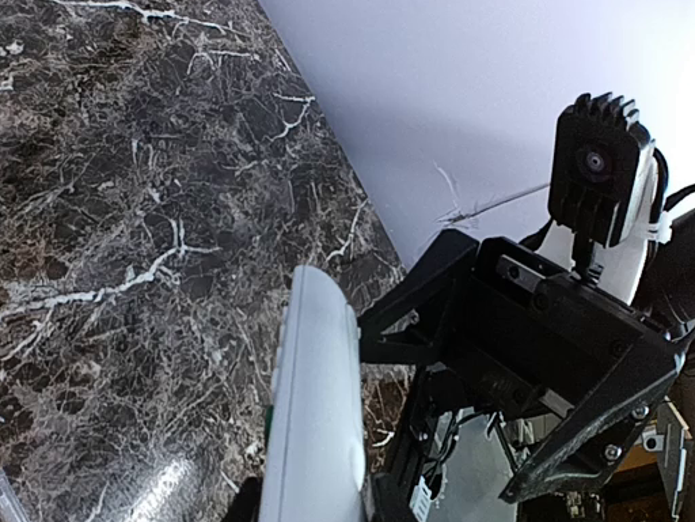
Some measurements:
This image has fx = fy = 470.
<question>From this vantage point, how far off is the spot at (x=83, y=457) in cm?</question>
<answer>22.9</answer>
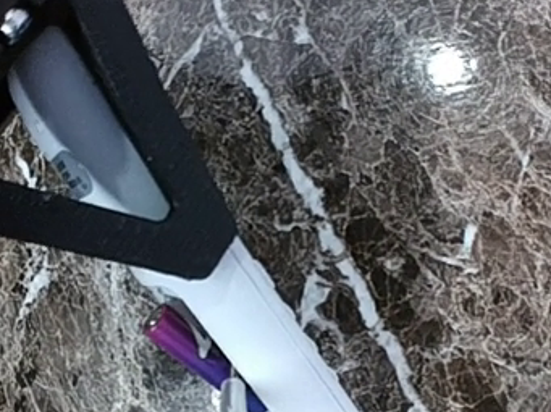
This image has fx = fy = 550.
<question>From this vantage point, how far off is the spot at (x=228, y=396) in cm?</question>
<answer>12.5</answer>
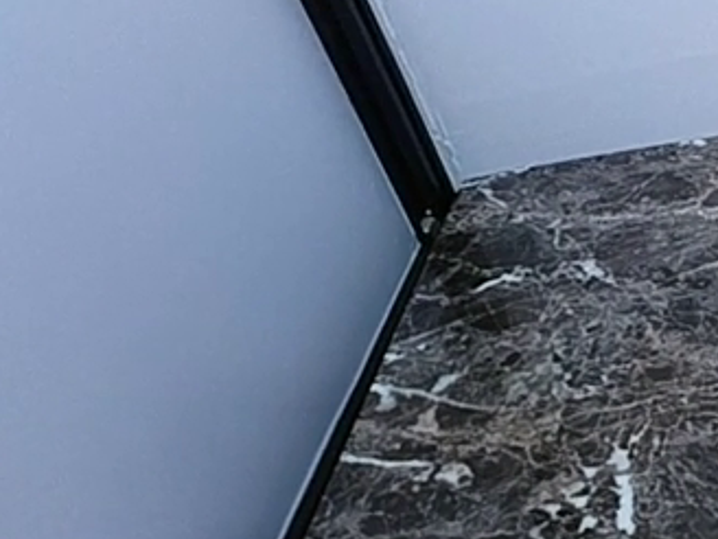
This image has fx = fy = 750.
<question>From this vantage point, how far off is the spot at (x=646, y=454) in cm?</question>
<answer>25.7</answer>
